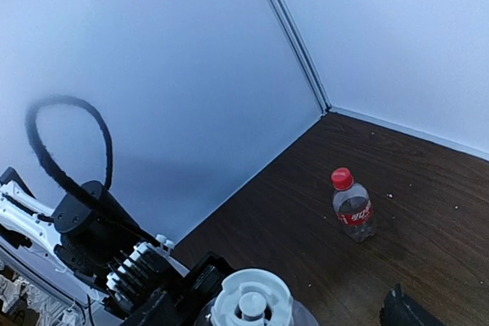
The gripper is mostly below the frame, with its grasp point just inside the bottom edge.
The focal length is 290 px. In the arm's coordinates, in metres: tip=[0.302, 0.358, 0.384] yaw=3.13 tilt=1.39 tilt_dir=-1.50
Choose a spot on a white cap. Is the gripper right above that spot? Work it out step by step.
White cap: pixel (251, 309)
Where the gripper would land: (279, 310)
Error right in the image ≈ -0.008 m
Error up in the image ≈ -0.001 m
Image right, in the arm's axes = (cos(yaw), sin(yaw)) = (cos(3.13), sin(3.13)) = (-1.000, 0.012)
Image up, in the arm's axes = (-sin(yaw), cos(yaw)) = (-0.012, -1.000)
Move = error right · image right + error up · image up = -0.008 · (-1.000, 0.012) + (-0.001) · (-0.012, -1.000) = (0.008, 0.001) m
Goal = tip + move = (0.302, 0.358) + (0.008, 0.001) = (0.310, 0.359) m
Distance to move = √(0.008² + 0.001²) = 0.008 m
Lined up (within 0.02 m)? 0.008 < 0.02, so yes
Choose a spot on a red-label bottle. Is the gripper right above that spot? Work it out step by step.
Red-label bottle: pixel (354, 209)
Where the gripper would land: (279, 310)
Error right in the image ≈ 0.019 m
Error up in the image ≈ 0.267 m
Image right, in the arm's axes = (cos(yaw), sin(yaw)) = (cos(3.13), sin(3.13)) = (-1.000, 0.012)
Image up, in the arm's axes = (-sin(yaw), cos(yaw)) = (-0.012, -1.000)
Move = error right · image right + error up · image up = 0.019 · (-1.000, 0.012) + 0.267 · (-0.012, -1.000) = (-0.022, -0.267) m
Goal = tip + move = (0.302, 0.358) + (-0.022, -0.267) = (0.280, 0.091) m
Distance to move = √((-0.022)² + (-0.267)²) = 0.268 m
Lined up (within 0.02 m)? 0.268 ≥ 0.02, so no
